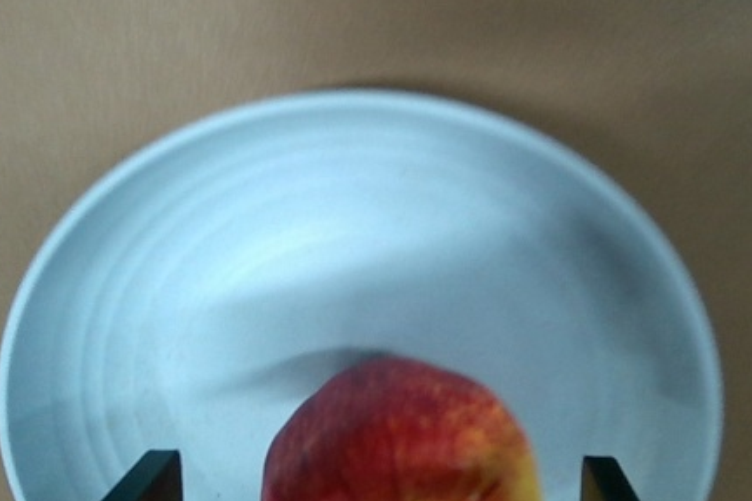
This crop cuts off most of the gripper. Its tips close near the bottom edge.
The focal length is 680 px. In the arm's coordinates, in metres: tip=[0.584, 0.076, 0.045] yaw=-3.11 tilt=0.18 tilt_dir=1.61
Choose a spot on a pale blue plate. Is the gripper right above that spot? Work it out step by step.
Pale blue plate: at (350, 233)
Spot straight below the gripper: (382, 495)
Offset right in the image ≈ -0.009 m
Offset up in the image ≈ 0.055 m
Image right, in the arm's axes = (cos(yaw), sin(yaw)) = (cos(-3.11), sin(-3.11)) = (-1.000, -0.032)
Image up, in the arm's axes = (-sin(yaw), cos(yaw)) = (0.032, -1.000)
Move = offset right · image right + offset up · image up = -0.009 · (-1.000, -0.032) + 0.055 · (0.032, -1.000) = (0.011, -0.055) m
Goal = tip + move = (0.584, 0.076) + (0.011, -0.055) = (0.595, 0.021) m
Length of the move = √(0.011² + (-0.055)²) = 0.056 m
Lined up (within 0.02 m)? 0.056 ≥ 0.02, so no
